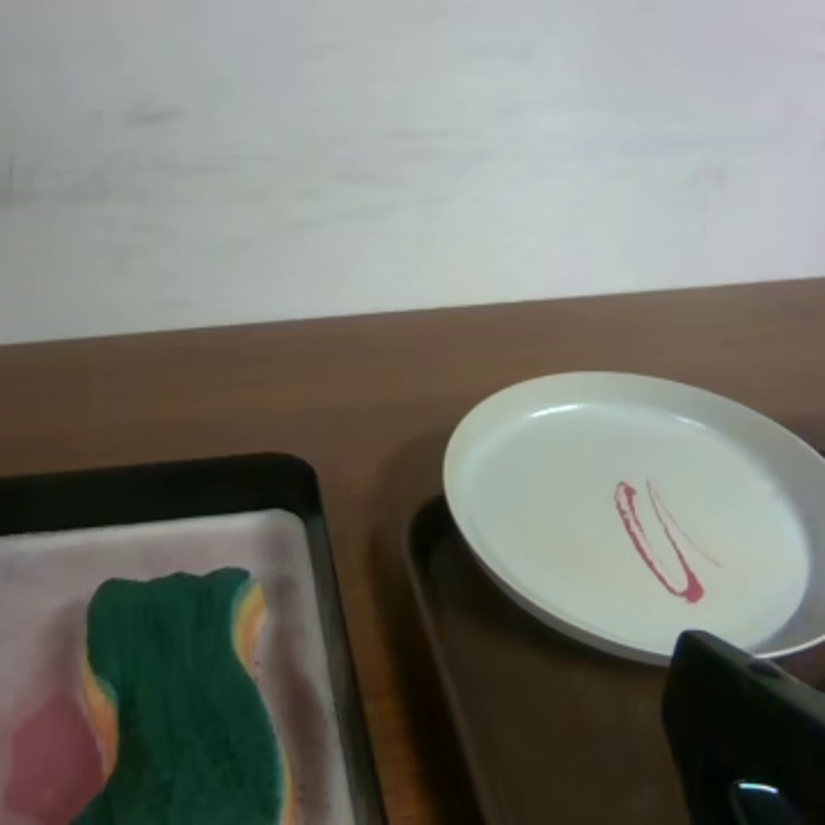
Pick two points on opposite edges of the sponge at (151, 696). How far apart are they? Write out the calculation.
Real span ≈ 6.4 cm
Edge pixels: (85, 696), (260, 696)
Span in the image = 260 − 85 = 175 px
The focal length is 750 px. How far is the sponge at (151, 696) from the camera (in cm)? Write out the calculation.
Distance from the camera = focal length × real span / span in the image = 750 × 6.4 / 175 = 27.4 cm
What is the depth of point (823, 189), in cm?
62.3
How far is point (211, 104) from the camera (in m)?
0.547
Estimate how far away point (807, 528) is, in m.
0.342
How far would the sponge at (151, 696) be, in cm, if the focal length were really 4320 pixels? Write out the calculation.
Distance from the camera = focal length × real span / span in the image = 4320 × 6.4 / 175 = 158.0 cm
